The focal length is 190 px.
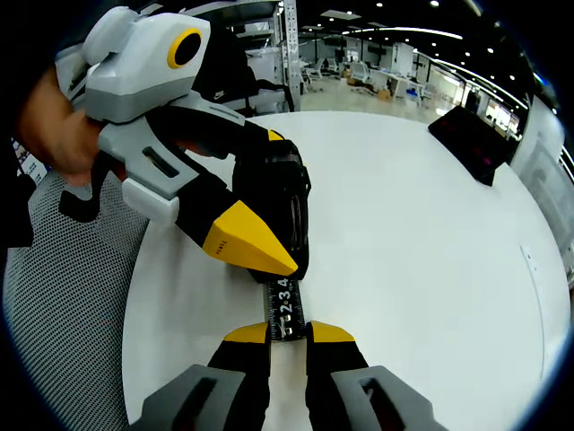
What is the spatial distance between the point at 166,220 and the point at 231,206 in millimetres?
33

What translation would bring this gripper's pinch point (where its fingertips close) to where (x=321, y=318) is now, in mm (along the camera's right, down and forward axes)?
(20, 6, 5)

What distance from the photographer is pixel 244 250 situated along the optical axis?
0.305 feet

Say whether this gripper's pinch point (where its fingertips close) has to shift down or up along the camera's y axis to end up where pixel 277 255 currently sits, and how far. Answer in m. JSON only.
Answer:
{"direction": "up", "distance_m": 0.047}

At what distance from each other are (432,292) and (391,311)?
49 millimetres

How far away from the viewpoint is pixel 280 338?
10.2 centimetres

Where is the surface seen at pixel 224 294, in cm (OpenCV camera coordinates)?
(-5.4, 5.6, 14.5)

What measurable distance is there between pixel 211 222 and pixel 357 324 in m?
0.123

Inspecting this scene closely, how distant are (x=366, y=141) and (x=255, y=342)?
0.326m

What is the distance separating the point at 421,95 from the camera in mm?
2639

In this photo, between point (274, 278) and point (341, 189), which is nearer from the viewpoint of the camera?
point (274, 278)

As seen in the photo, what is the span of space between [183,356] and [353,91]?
4.302 m

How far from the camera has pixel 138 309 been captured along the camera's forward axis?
0.431 ft

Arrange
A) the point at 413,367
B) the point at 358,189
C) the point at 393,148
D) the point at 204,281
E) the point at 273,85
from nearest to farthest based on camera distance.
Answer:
the point at 413,367
the point at 204,281
the point at 358,189
the point at 393,148
the point at 273,85

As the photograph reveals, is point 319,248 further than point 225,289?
Yes

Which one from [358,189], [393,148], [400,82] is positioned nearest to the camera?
[358,189]

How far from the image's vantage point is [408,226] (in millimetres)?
175

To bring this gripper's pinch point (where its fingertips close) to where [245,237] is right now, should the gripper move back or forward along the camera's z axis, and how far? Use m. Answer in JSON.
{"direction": "back", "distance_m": 0.036}

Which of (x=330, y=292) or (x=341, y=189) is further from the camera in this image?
(x=341, y=189)

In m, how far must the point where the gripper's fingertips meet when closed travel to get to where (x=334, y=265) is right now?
0.055

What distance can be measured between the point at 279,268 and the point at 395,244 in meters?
0.123

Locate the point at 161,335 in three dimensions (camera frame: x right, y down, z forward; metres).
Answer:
(-0.112, 0.094, 0.119)

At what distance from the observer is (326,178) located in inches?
8.89

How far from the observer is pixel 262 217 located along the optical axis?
108 mm

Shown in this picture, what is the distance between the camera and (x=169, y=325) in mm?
125

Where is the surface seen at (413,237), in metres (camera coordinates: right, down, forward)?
(0.128, 0.010, 0.166)

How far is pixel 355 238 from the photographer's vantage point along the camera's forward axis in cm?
17.2
